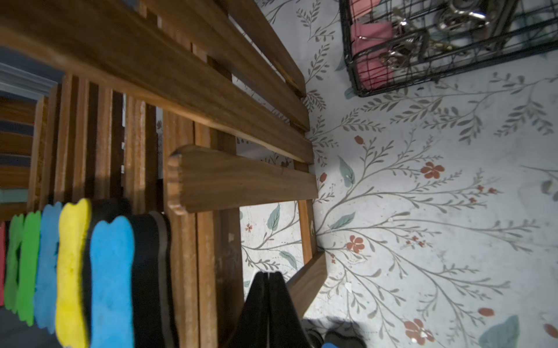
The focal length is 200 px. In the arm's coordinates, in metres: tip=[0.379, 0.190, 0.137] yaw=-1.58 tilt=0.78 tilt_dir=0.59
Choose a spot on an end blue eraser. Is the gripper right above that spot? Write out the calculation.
End blue eraser: at (111, 280)
Where the gripper would land: (330, 240)
Offset right in the image ≈ -0.059 m
Offset up in the image ≈ 0.002 m
Image right, in the arm's axes = (cos(yaw), sin(yaw)) = (cos(-1.58), sin(-1.58)) = (-0.009, -1.000)
Image up, in the arm's axes = (-sin(yaw), cos(yaw)) = (1.000, -0.009)
Move = offset right × image right + offset up × image up = -0.059 × (-0.009, -1.000) + 0.002 × (1.000, -0.009) = (0.003, 0.059) m
Target = tip + move = (0.379, 0.190) + (0.003, 0.059) = (0.382, 0.249) m
Distance to move = √(0.003² + 0.059²) = 0.059 m
Lined up (within 0.02 m)? 0.059 ≥ 0.02, so no
